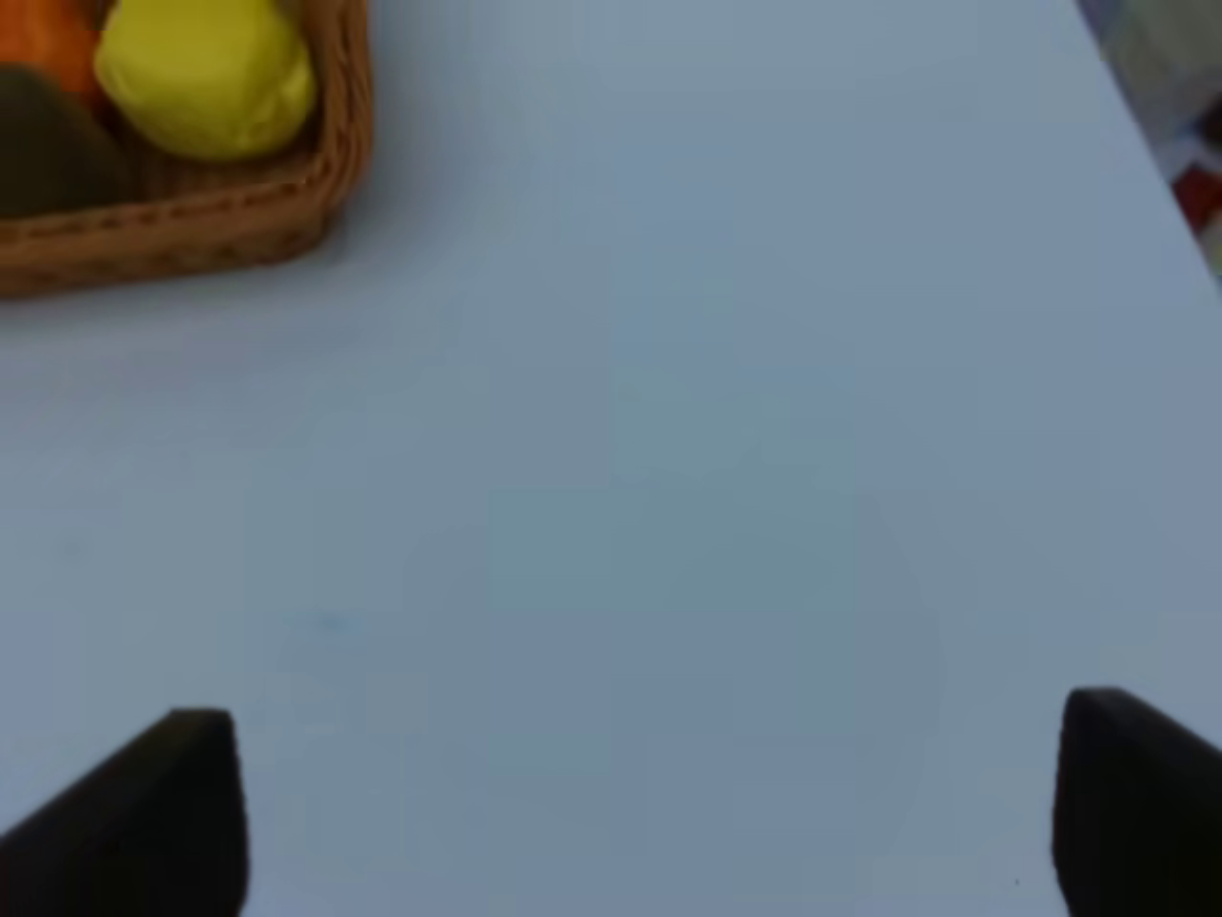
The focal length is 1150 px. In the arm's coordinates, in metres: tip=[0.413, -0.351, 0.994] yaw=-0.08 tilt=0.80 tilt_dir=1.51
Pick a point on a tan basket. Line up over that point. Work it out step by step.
Tan basket: at (201, 218)
Where the gripper would land: (636, 898)
Error right in the image: about -0.149 m
Error up in the image: about 0.222 m
Image right, in the arm's axes = (cos(yaw), sin(yaw)) = (cos(-0.08), sin(-0.08)) = (0.997, -0.080)
Image up, in the arm's axes = (-sin(yaw), cos(yaw)) = (0.080, 0.997)
Move = error right * image right + error up * image up = -0.149 * (0.997, -0.080) + 0.222 * (0.080, 0.997) = (-0.131, 0.233) m
Target = tip + move = (0.413, -0.351) + (-0.131, 0.233) = (0.282, -0.118) m
Distance to move = sqrt((-0.131)^2 + 0.233^2) = 0.267 m
Lined up before moving (within 0.02 m)? 0.267 >= 0.02, so no
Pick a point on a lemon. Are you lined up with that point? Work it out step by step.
Lemon: at (210, 77)
Where the gripper would land: (636, 898)
Error right in the image: about -0.152 m
Error up in the image: about 0.279 m
Image right, in the arm's axes = (cos(yaw), sin(yaw)) = (cos(-0.08), sin(-0.08)) = (0.997, -0.080)
Image up, in the arm's axes = (-sin(yaw), cos(yaw)) = (0.080, 0.997)
Move = error right * image right + error up * image up = -0.152 * (0.997, -0.080) + 0.279 * (0.080, 0.997) = (-0.129, 0.290) m
Target = tip + move = (0.413, -0.351) + (-0.129, 0.290) = (0.284, -0.061) m
Distance to move = sqrt((-0.129)^2 + 0.290^2) = 0.317 m
Lined up (within 0.02 m)? 0.317 >= 0.02, so no
